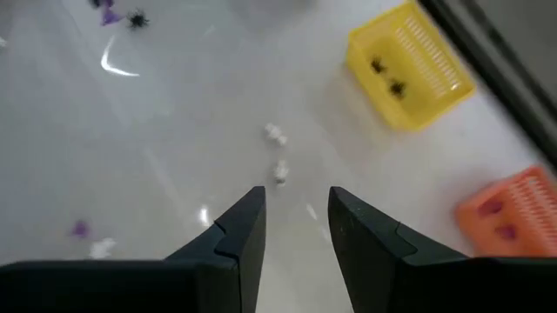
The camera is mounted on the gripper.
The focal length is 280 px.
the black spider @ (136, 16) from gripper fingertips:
40.7 centimeters.
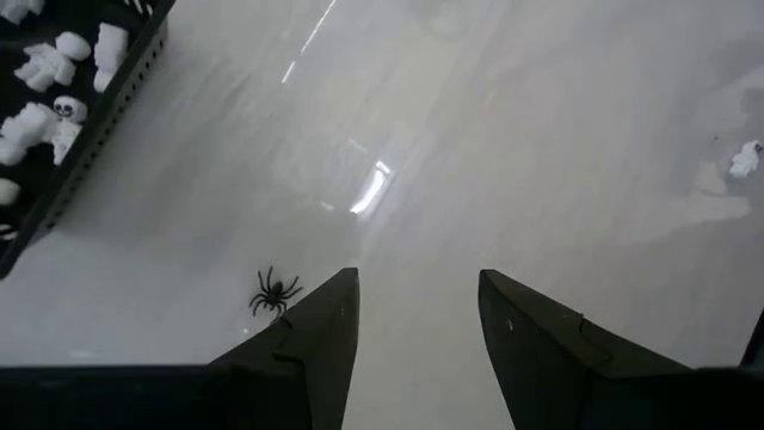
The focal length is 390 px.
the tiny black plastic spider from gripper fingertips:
15.9 centimeters.
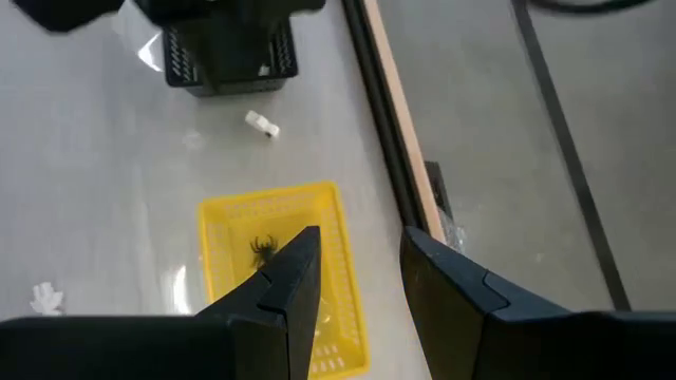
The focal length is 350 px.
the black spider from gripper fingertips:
22.3 centimeters.
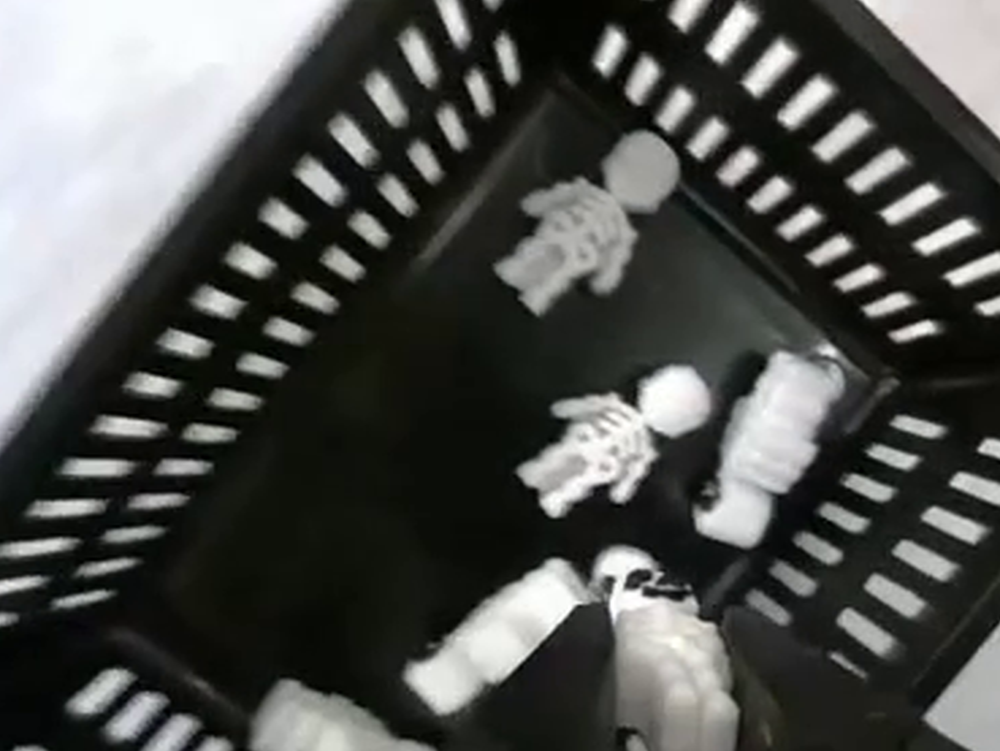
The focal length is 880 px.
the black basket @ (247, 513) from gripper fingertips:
8.4 centimeters.
